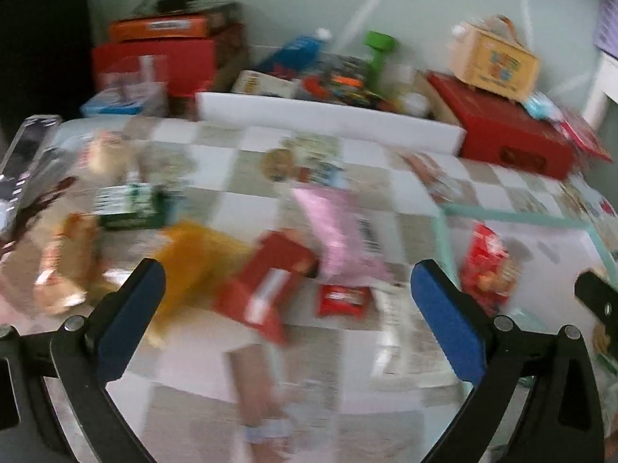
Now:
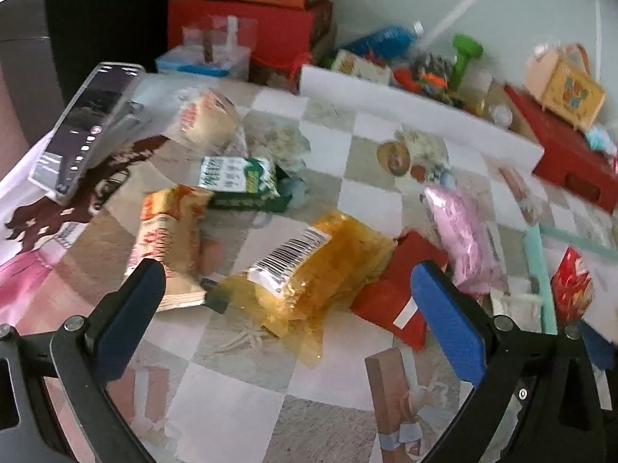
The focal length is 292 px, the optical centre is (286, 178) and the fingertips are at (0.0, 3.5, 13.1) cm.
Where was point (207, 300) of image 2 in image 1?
[87, 299]
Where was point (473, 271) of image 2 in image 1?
[340, 265]
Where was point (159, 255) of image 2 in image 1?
[53, 267]
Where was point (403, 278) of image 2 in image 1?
[254, 278]
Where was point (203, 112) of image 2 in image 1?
[101, 150]
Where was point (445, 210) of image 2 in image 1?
[315, 208]
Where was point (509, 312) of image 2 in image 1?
[402, 303]
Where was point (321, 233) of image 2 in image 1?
[171, 241]
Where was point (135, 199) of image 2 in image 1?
[49, 228]
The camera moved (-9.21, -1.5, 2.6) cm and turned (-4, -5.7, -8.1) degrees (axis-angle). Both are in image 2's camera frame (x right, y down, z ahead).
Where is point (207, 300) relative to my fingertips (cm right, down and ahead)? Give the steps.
Match in image 1: (87, 299)
Lens distortion: too large to triangulate
Depth ~ 18.1 cm
Right of the camera ~ -5.3 cm
Down from the camera ~ 8.3 cm
Offset = (right, down, depth) - fingertips = (-5.3, 8.3, 18.1) - (0.0, 3.5, 13.1) = (-5.3, 4.8, 5.0) cm
If I closed now, would that point be between the fingertips? no
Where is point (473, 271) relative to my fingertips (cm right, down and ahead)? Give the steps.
Match in image 1: (340, 265)
Lens distortion: too large to triangulate
Depth ~ 18.3 cm
Right of the camera ~ 14.4 cm
Down from the camera ~ 7.1 cm
Offset = (right, down, depth) - fingertips = (14.4, 7.1, 18.3) - (0.0, 3.5, 13.1) = (14.4, 3.6, 5.2) cm
If I closed now, would that point be between the fingertips? no
